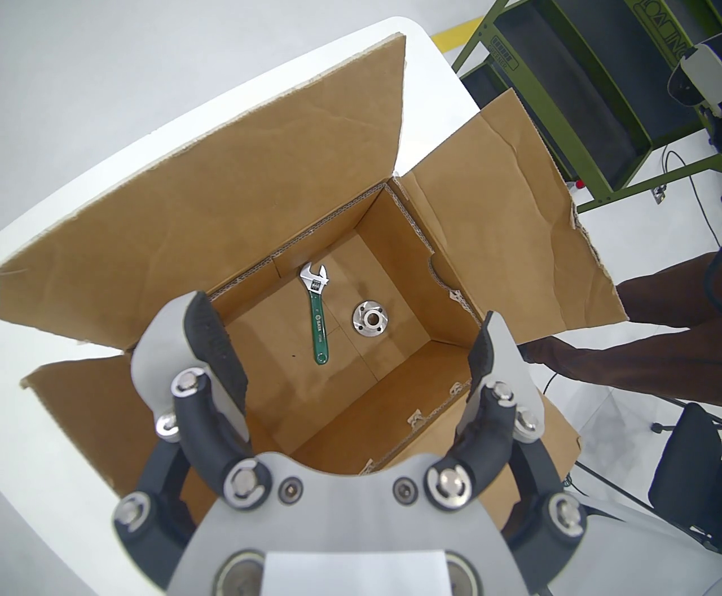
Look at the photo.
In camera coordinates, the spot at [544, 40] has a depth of 79 centimeters.
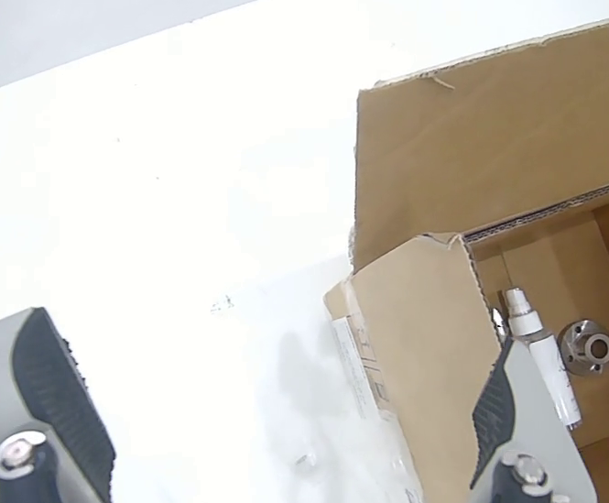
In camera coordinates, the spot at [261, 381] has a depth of 33 centimeters.
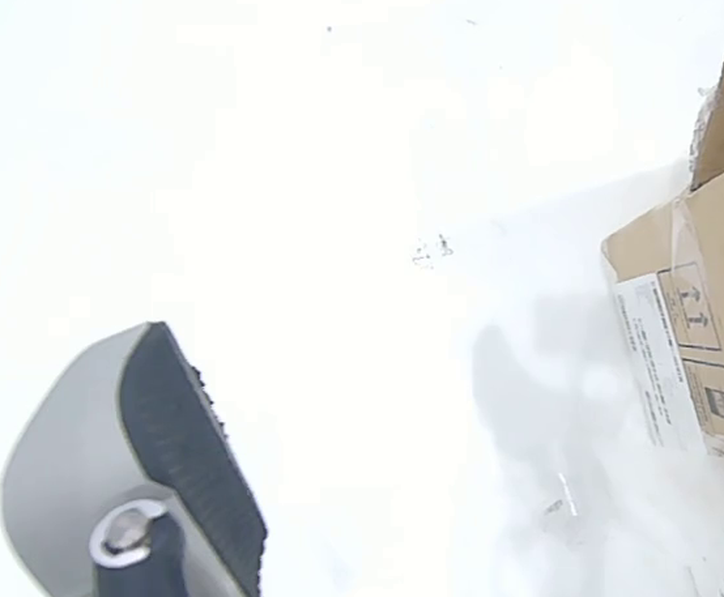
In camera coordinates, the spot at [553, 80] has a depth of 36 centimeters.
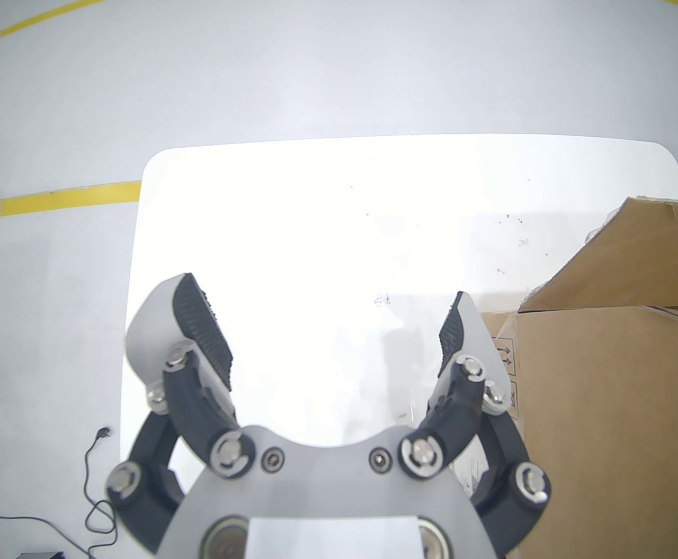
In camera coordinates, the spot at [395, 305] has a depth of 37 centimeters.
